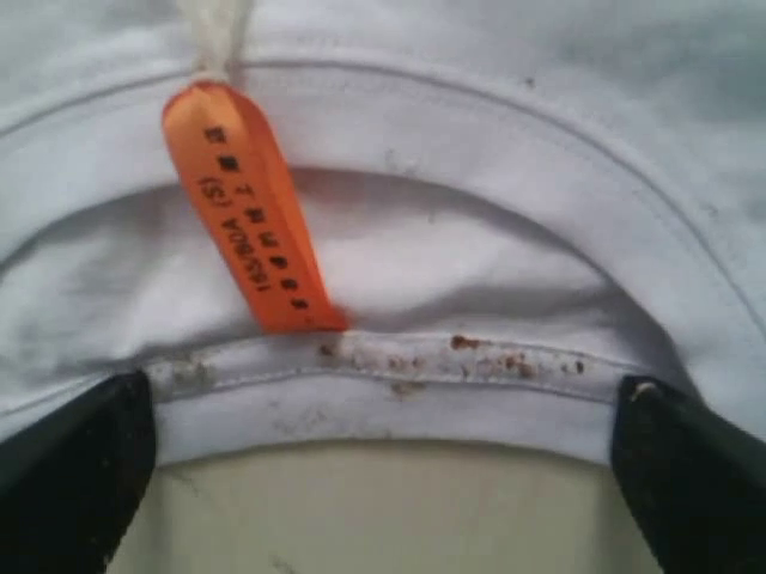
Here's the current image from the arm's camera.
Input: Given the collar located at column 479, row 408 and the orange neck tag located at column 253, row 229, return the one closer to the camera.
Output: The orange neck tag
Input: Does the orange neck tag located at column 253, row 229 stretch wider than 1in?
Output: No
